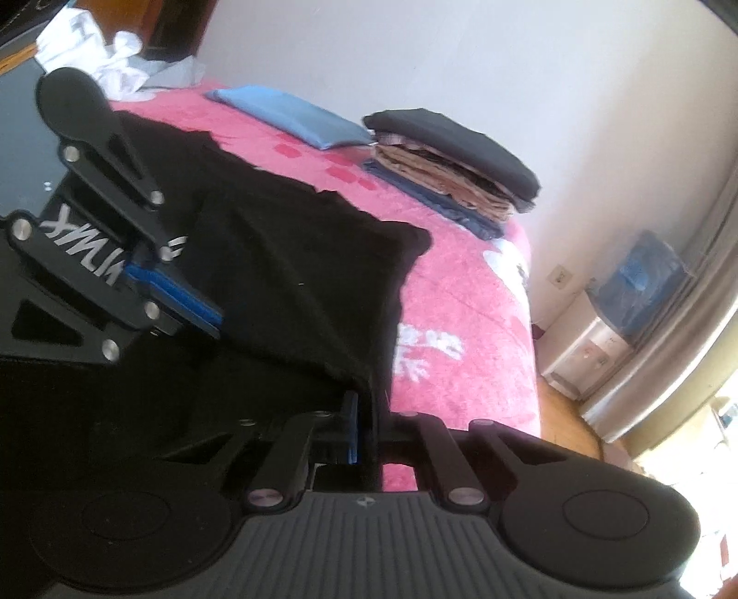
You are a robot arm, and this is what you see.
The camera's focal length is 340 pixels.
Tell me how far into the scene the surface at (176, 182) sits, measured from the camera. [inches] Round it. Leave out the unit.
10
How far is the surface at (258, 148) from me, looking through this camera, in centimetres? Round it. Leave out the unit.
40
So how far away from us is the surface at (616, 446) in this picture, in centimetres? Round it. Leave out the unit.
111
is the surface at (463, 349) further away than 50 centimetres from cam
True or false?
false
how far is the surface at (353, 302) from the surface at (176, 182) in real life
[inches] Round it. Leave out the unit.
8
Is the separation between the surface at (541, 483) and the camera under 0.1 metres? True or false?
true
